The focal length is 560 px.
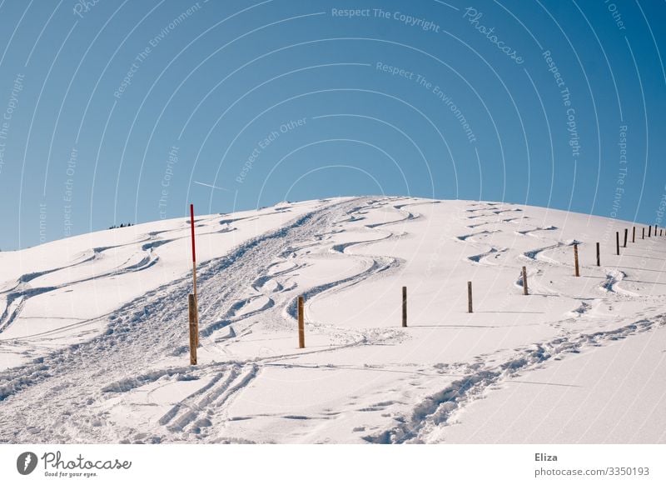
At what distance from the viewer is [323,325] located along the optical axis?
18.9 m

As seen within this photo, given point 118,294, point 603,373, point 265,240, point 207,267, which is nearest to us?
point 603,373

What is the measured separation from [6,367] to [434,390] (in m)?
10.1

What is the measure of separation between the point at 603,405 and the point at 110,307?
1835cm

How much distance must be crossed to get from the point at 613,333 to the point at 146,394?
36.8 feet

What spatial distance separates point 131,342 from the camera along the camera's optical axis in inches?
657

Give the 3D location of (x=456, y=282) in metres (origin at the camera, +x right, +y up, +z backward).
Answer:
(5.94, -1.90, -27.02)

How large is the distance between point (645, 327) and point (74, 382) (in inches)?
557

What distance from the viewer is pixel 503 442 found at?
23.0ft

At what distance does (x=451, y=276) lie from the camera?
28516 mm

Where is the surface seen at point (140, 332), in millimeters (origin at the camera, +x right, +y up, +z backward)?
(-6224, -2890, -18156)

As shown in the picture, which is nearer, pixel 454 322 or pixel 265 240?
pixel 454 322

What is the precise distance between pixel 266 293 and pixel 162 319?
19.0ft

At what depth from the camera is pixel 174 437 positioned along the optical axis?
7.70 m

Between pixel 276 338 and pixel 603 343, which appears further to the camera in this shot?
pixel 276 338

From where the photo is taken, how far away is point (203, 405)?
30.1 feet

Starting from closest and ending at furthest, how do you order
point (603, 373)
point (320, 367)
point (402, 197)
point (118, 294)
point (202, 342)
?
point (603, 373)
point (320, 367)
point (202, 342)
point (118, 294)
point (402, 197)

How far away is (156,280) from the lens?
27031mm

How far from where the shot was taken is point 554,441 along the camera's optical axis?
22.8ft

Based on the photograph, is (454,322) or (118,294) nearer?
(454,322)

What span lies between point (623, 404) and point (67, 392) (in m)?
9.92

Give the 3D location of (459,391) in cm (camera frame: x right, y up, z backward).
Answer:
(209, -246, -932)

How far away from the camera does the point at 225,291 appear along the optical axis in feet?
82.3
